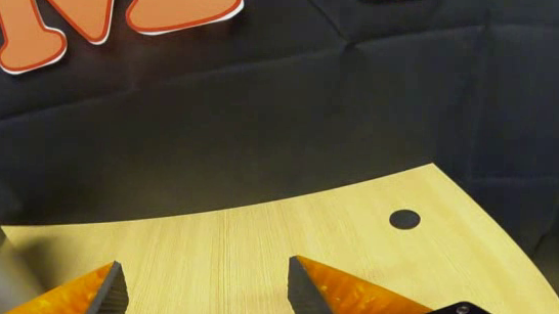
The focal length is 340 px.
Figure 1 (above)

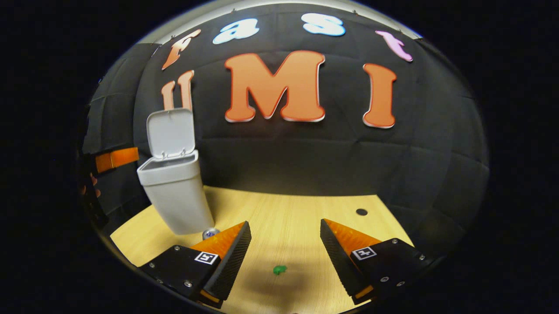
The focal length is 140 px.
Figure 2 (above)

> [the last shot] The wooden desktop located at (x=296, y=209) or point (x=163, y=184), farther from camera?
The wooden desktop located at (x=296, y=209)
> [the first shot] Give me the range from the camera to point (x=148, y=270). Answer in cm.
52.3 cm
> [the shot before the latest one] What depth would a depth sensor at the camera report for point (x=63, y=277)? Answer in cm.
49.2 cm
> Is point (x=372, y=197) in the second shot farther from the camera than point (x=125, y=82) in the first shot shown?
Yes
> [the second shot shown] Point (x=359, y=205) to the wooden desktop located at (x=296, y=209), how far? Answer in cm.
30.7 cm
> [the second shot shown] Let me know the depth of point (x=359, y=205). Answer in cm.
58.2 cm
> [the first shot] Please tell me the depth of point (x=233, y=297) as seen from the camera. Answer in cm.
46.8 cm
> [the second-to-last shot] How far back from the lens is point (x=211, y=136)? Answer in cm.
56.0 cm
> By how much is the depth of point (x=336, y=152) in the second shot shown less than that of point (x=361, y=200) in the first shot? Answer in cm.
9.6 cm
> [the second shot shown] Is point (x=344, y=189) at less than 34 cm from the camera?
No
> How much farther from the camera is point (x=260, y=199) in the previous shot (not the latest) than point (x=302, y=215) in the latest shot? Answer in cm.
12.8 cm
